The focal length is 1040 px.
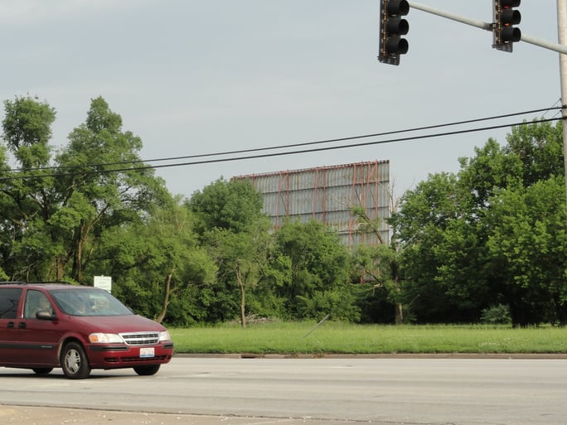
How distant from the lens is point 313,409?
13.1 metres

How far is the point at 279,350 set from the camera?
29399 millimetres

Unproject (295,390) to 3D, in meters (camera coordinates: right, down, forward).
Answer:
(0.19, 2.76, 16.05)

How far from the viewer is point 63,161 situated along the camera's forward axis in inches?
2659

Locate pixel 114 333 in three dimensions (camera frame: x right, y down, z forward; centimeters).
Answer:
(-315, 226, 1929)

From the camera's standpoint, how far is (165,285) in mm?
78194

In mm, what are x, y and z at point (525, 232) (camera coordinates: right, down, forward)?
(13149, 1084, 56609)

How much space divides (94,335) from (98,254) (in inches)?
2085

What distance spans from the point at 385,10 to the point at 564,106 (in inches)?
548

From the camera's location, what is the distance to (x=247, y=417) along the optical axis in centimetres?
1233

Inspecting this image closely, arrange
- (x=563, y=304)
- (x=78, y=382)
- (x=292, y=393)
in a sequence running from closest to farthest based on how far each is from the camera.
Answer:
(x=292, y=393) < (x=78, y=382) < (x=563, y=304)

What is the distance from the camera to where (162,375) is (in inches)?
800

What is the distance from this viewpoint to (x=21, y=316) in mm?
20445

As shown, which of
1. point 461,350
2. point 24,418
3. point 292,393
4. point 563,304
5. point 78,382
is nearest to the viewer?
point 24,418

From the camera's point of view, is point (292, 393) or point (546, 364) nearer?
point (292, 393)

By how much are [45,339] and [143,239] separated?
52.0 meters

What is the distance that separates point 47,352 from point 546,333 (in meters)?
20.3

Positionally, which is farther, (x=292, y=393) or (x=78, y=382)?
(x=78, y=382)

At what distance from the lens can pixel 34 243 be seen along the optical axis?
64.9 m

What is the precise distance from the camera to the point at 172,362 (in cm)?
2590

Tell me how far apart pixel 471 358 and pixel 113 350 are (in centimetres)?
1044

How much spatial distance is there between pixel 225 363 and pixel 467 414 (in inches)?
539

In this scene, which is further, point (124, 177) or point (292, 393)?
point (124, 177)
